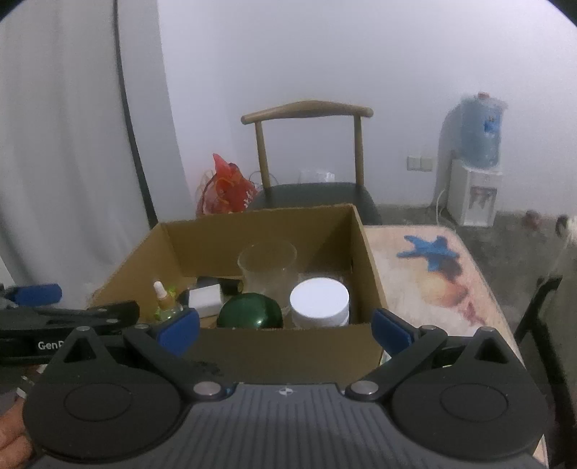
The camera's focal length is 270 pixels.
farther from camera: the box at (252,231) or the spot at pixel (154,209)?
The spot at pixel (154,209).
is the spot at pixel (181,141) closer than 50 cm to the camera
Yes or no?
No.
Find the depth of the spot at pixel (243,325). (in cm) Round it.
Around 28 cm.
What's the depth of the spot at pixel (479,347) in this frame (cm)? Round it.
Around 7 cm.
